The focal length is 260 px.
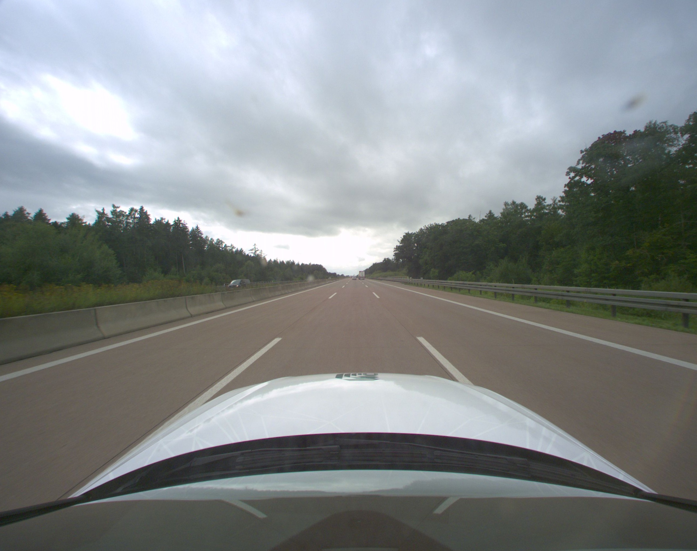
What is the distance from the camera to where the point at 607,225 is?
33.2m

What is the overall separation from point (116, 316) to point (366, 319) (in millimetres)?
7397

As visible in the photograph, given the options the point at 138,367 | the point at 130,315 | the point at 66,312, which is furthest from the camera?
the point at 130,315

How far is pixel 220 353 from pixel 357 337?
3.07 meters

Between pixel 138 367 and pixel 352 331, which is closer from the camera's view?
pixel 138 367

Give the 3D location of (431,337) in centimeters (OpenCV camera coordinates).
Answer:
(190, 153, 635)

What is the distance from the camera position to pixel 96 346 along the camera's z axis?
6.04 meters

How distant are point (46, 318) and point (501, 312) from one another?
13.6 m

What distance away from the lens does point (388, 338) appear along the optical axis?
20.8ft

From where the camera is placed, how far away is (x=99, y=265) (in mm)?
42231

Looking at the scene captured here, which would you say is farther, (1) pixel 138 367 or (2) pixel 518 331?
(2) pixel 518 331

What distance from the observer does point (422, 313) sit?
1042 centimetres

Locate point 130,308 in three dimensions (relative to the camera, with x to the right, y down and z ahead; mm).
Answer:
(-6624, 1023, 7760)

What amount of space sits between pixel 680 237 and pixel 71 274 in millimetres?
78643

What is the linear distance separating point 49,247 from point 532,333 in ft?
184

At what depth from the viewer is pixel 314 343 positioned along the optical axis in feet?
19.6

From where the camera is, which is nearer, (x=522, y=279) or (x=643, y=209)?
(x=643, y=209)

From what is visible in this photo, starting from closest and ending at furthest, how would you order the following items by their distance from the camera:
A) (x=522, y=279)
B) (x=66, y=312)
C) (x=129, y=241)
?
1. (x=66, y=312)
2. (x=522, y=279)
3. (x=129, y=241)

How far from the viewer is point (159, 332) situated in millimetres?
7403

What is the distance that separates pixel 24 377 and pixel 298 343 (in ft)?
14.5

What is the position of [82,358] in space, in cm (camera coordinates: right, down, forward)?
(-532, 163, 512)

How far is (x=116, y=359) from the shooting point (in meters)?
4.94

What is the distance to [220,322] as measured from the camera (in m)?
9.05
